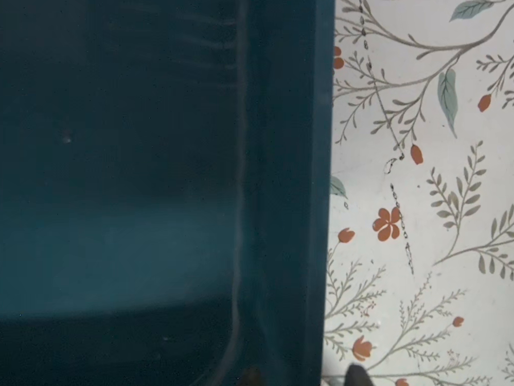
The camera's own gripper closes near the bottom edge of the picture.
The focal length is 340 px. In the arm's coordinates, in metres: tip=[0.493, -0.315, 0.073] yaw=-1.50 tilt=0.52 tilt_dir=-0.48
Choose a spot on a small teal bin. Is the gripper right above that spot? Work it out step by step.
Small teal bin: pixel (87, 34)
Spot straight below the gripper: (308, 383)
Offset right in the image ≈ -0.069 m
Offset up in the image ≈ 0.104 m
Image right, in the arm's axes = (cos(yaw), sin(yaw)) = (cos(-1.50), sin(-1.50)) = (0.071, -0.997)
Image up, in the arm's axes = (-sin(yaw), cos(yaw)) = (0.997, 0.071)
Move = offset right × image right + offset up × image up = -0.069 × (0.071, -0.997) + 0.104 × (0.997, 0.071) = (0.099, 0.076) m
Goal = tip + move = (0.493, -0.315) + (0.099, 0.076) = (0.592, -0.239) m
Length of the move = √(0.099² + 0.076²) = 0.125 m
Lined up (within 0.02 m)? 0.125 ≥ 0.02, so no
